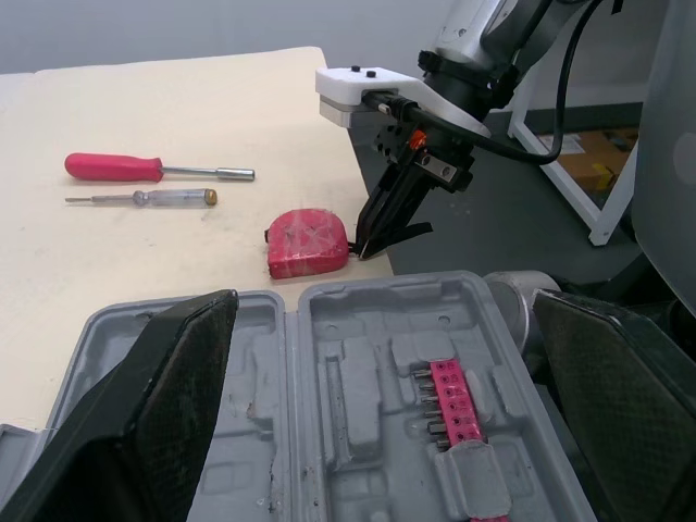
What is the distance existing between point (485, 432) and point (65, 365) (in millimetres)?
243

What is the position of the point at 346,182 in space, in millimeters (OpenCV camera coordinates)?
(-5, -72, 386)

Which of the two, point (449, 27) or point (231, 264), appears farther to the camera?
point (231, 264)

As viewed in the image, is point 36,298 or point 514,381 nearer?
point 514,381

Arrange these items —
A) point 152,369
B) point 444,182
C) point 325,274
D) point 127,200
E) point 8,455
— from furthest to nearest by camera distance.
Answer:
1. point 127,200
2. point 325,274
3. point 444,182
4. point 8,455
5. point 152,369

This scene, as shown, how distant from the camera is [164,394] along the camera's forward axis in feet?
0.205

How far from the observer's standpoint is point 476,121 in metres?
0.259

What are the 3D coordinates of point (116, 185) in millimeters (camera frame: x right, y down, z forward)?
(-216, -70, 388)

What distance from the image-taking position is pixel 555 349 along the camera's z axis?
0.303 feet

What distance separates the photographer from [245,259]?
0.320 m

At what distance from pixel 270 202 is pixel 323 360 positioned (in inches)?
6.85

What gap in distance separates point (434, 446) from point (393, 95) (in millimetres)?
186

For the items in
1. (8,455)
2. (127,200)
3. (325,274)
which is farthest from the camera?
(127,200)

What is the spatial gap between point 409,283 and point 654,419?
209 mm

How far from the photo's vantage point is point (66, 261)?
0.319 meters

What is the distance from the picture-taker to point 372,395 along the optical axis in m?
0.221

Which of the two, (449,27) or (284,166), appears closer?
(449,27)

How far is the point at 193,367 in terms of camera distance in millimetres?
73

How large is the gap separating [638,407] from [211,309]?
75mm

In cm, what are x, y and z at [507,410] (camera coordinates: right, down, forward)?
(7.9, 7.6, 21.9)

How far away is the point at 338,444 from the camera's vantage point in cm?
20.7

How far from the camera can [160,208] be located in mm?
363

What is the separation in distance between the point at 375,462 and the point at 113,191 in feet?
1.080
